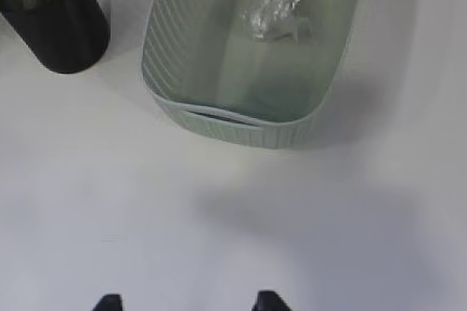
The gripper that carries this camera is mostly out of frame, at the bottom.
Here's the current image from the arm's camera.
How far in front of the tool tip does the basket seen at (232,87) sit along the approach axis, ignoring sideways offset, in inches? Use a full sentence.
The gripper's remaining advance to be level with the basket seen at (232,87) is 15.3in.
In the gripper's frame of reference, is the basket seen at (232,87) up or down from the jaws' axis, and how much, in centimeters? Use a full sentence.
The gripper's vertical error to the basket seen at (232,87), expressed in its own frame, is 3.8cm down.
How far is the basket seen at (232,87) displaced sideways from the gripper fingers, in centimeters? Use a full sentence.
Measured sideways from the fingers, the position of the basket seen at (232,87) is 5.2cm right.
